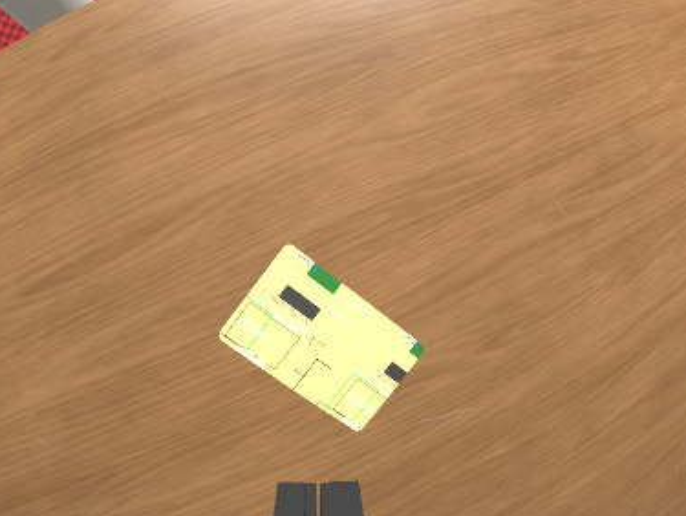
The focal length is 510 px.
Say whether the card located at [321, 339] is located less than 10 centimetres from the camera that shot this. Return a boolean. false
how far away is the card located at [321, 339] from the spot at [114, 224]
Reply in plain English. Close to 10.8 centimetres.
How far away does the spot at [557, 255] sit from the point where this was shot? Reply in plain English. The camera is 25.8 centimetres from the spot at [557, 255].
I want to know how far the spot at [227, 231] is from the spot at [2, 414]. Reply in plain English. Somewhere around 14.9 centimetres.
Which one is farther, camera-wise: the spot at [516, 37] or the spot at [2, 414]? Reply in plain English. Probably the spot at [516, 37].
